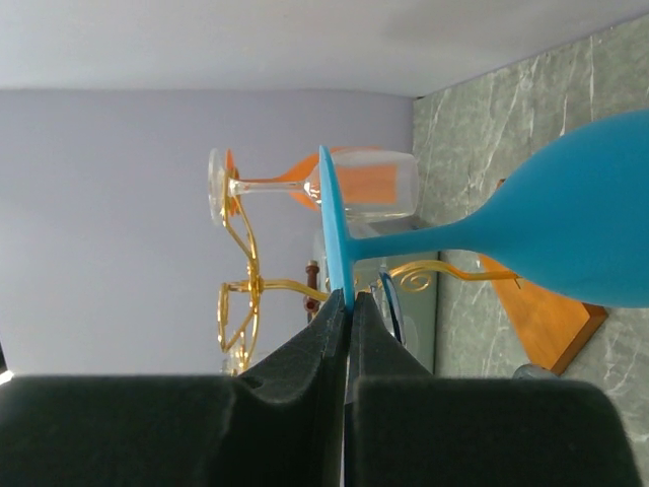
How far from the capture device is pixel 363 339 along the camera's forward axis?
96 mm

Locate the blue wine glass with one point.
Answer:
[642, 223]

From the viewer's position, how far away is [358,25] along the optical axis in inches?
16.97

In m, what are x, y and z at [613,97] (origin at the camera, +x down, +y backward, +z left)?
(-0.128, -0.360, -0.254)

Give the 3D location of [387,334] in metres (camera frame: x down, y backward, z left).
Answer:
(0.021, -0.099, -0.015)

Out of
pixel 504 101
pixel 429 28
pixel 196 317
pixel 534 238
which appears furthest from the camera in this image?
pixel 196 317

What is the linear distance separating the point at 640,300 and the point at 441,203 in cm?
65.2

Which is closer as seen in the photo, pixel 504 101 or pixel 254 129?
pixel 504 101

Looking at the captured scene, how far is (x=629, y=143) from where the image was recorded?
0.13 meters

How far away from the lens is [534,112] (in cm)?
47.9

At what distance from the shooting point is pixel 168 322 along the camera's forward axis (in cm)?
100.1

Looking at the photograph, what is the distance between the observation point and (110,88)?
87.1 centimetres

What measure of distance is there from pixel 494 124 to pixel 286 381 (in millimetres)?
579

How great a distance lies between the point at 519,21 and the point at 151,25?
36.3cm

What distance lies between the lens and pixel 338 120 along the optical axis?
0.93 meters

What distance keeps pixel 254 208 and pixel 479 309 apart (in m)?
0.52

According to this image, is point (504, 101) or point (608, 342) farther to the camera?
point (504, 101)

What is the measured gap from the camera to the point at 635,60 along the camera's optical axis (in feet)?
1.10
